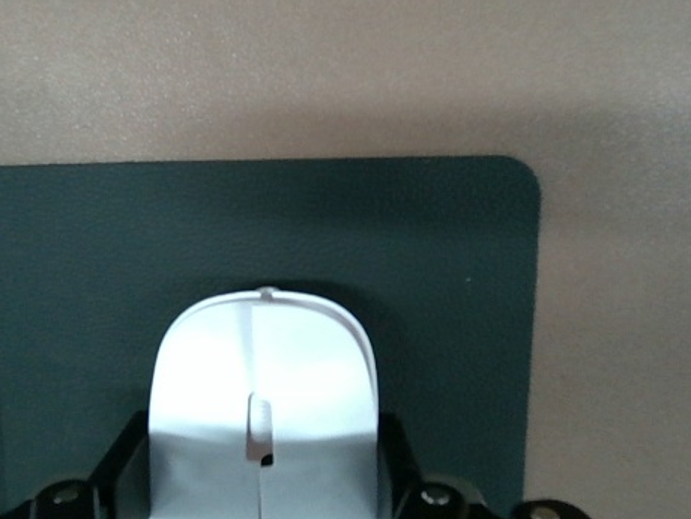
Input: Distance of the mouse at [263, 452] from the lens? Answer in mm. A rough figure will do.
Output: 134
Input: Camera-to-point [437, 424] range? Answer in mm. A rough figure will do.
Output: 168
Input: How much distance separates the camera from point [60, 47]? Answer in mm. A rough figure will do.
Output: 143
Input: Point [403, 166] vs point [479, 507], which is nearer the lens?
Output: point [479, 507]
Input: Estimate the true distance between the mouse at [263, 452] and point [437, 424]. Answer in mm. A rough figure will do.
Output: 56
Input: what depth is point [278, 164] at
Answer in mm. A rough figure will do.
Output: 151
